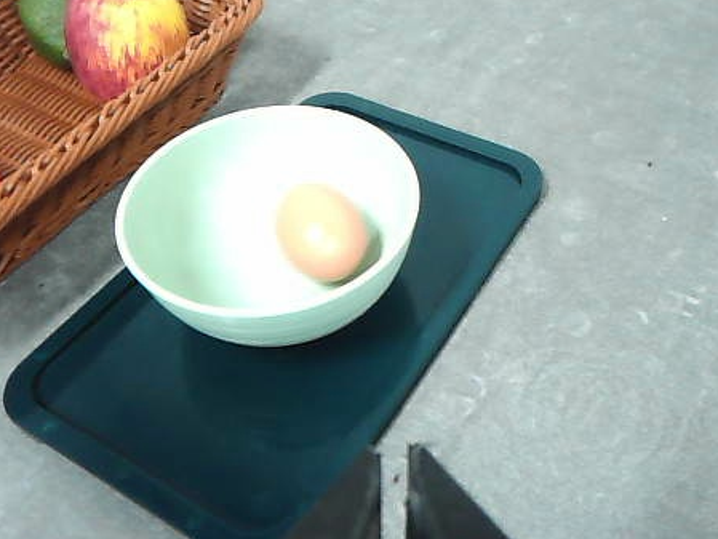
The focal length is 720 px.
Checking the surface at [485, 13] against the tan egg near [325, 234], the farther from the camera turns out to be the surface at [485, 13].
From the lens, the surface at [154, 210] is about 340 mm away.
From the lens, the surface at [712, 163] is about 410 mm away.
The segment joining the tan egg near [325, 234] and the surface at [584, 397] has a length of 140 mm.
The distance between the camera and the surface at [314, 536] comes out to 91 mm.
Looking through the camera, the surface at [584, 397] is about 318 mm away.
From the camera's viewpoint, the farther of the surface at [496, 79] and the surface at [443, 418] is the surface at [496, 79].
